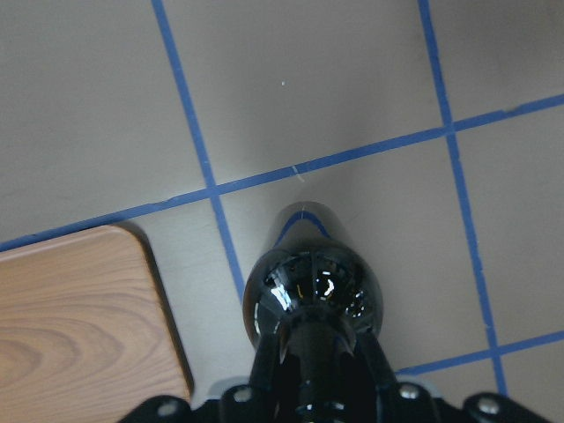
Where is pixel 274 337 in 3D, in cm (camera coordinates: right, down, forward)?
(-0.4, 4.9, 15.7)

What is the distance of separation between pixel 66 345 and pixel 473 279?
43.3cm

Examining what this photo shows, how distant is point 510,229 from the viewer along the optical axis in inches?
16.16

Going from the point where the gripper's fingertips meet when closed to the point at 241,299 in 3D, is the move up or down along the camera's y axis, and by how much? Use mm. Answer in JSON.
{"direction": "down", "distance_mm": 34}

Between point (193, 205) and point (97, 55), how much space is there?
171 millimetres

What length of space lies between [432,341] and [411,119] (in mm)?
231

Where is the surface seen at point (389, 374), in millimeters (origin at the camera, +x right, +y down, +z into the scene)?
(32, 51, 127)

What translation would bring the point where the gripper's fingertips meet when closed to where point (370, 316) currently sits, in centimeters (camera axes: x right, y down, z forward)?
(2.8, -0.8, 3.2)

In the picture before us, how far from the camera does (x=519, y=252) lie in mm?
413

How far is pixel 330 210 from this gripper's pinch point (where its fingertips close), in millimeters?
258

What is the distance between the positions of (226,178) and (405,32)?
0.725 feet

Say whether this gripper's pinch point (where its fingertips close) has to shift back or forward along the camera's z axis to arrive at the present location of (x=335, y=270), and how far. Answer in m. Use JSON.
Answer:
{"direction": "forward", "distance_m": 0.032}

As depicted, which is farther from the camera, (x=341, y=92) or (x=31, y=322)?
(x=31, y=322)

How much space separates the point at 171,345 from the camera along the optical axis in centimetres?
43.0

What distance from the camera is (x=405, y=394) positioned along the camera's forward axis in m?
0.113

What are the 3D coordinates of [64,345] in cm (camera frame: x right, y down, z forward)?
(-23.5, 14.3, 43.3)

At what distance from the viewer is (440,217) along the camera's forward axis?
1.344 ft

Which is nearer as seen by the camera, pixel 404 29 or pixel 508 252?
pixel 404 29

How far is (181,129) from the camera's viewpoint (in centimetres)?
40.1

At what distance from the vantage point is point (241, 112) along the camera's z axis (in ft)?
1.306

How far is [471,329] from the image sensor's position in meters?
0.426

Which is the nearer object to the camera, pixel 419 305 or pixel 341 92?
pixel 341 92

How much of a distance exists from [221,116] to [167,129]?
0.180ft

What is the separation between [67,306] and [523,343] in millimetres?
481

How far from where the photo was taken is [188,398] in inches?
17.07
